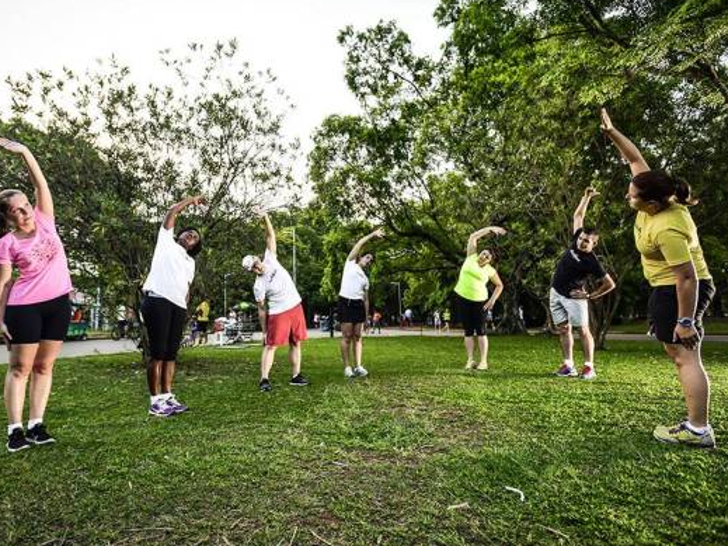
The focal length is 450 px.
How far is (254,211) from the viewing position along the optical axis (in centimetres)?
932

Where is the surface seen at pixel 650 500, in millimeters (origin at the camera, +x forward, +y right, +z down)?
(2595, 1539, 1229)

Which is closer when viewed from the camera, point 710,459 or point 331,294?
point 710,459

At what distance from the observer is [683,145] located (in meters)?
12.8

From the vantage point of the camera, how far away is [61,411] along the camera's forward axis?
16.4 feet

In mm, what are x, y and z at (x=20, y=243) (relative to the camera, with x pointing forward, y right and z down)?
(3484, -2855, -246)

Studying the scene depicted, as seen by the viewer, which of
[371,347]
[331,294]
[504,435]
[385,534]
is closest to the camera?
[385,534]

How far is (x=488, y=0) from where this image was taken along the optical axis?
13.2 m

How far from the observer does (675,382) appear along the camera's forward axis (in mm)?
6542

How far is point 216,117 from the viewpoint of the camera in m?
9.17

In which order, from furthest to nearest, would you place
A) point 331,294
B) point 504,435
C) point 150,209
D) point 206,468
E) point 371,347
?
1. point 331,294
2. point 371,347
3. point 150,209
4. point 504,435
5. point 206,468

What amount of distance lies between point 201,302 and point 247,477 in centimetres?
707

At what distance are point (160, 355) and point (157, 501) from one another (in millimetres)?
2492

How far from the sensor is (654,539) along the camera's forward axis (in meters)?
2.17

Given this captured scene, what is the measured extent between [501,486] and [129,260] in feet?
26.0

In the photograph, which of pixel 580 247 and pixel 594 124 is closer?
pixel 580 247

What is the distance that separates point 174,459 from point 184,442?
1.44ft

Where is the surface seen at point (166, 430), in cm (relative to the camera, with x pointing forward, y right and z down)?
(408, -185, 146)

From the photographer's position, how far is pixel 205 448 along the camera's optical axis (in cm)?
351

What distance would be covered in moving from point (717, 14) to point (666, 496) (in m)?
7.73

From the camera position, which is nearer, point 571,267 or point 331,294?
point 571,267

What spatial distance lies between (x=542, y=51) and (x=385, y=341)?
11958mm

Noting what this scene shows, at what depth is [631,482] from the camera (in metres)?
2.84
